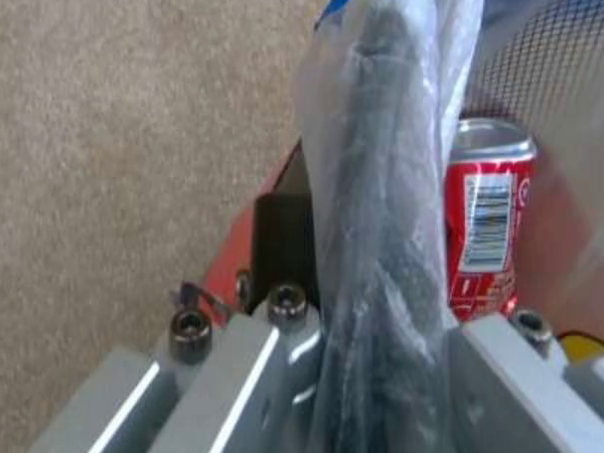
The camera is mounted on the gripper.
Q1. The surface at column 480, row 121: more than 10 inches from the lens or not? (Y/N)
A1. N

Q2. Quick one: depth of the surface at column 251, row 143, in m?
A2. Close to 0.416 metres.

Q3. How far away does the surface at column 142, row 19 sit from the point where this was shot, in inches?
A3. Maybe 16.9 inches.

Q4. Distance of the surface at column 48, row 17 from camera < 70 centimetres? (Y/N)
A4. Y

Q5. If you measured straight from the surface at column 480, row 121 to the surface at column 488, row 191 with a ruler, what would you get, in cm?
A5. They're about 2.6 centimetres apart.

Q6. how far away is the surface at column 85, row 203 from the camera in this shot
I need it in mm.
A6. Estimated at 358 millimetres.

